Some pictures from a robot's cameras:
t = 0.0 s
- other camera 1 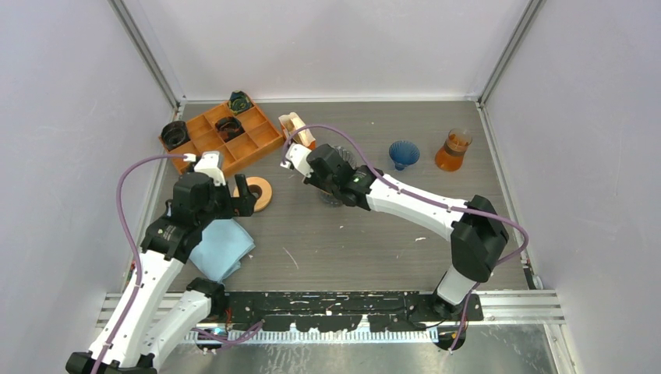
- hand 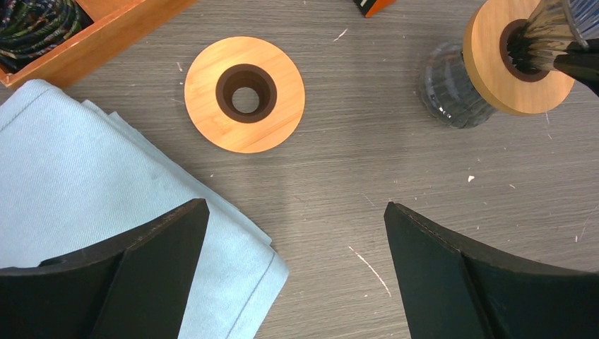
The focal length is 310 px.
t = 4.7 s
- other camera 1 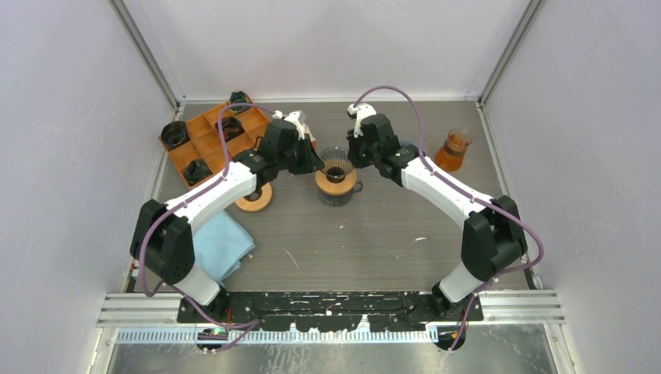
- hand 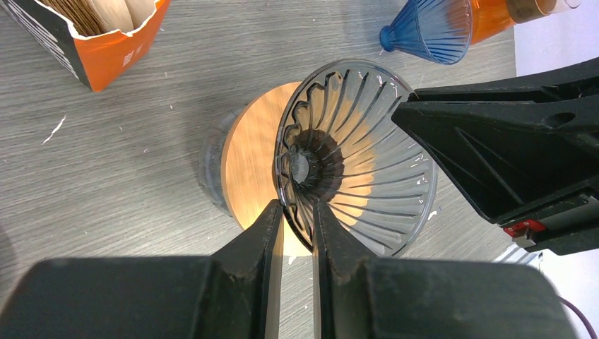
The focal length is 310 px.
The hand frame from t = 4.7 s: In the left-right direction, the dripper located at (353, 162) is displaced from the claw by 4 cm to the right.
